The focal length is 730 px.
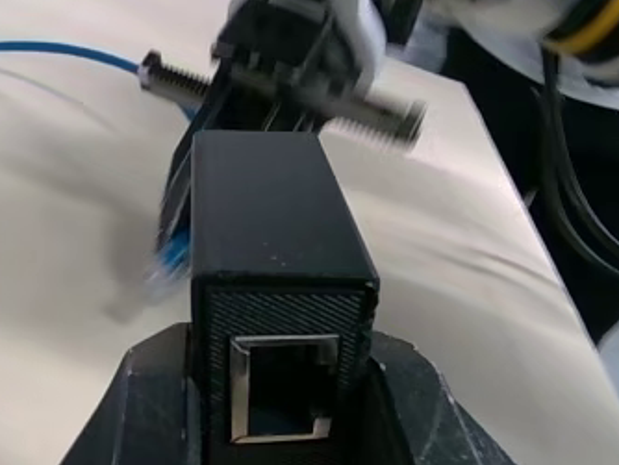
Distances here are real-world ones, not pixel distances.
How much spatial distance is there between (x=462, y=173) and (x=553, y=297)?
0.450 feet

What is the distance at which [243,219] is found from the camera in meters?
0.084

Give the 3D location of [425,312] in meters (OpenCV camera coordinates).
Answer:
(0.052, 0.037, 0.342)

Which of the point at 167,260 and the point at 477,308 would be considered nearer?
the point at 167,260

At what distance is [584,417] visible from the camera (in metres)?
0.323

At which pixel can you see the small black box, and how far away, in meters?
[280, 367], 0.077 meters

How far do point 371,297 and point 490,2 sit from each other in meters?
0.289

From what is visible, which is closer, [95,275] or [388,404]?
[388,404]

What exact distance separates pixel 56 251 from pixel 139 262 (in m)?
0.033

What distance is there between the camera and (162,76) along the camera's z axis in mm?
314

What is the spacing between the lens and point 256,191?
91mm

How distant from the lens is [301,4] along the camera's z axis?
0.266 metres

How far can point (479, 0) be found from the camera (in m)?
0.337

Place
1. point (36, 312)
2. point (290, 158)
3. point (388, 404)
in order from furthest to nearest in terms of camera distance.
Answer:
point (36, 312), point (290, 158), point (388, 404)

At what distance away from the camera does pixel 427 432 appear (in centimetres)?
7.1

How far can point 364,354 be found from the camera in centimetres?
7.8

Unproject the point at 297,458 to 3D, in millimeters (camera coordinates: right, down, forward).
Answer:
(-1, 25, 80)

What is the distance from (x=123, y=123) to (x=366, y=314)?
0.320m
